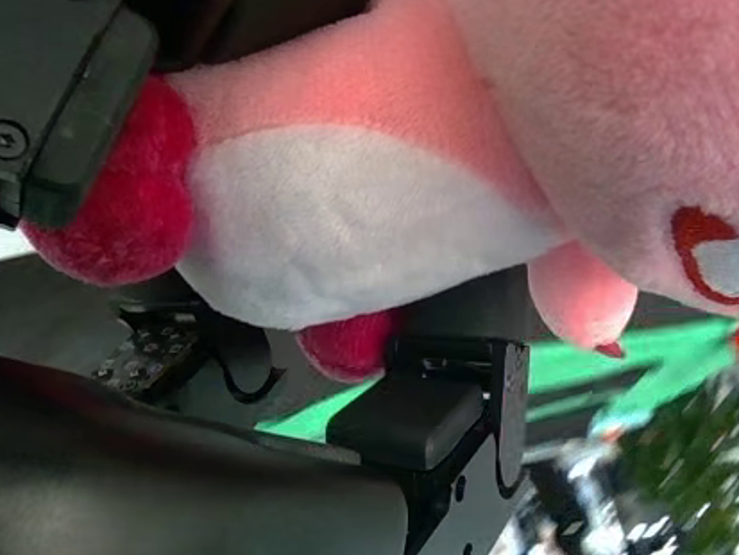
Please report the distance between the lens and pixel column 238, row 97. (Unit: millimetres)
Looks like 87 mm.

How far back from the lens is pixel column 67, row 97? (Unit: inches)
I'd estimate 2.8 in.

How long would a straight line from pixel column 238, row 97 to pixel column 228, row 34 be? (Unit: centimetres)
Looks like 0.8 cm.

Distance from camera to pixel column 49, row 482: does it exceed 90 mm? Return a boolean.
False

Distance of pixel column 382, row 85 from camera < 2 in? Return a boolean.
False

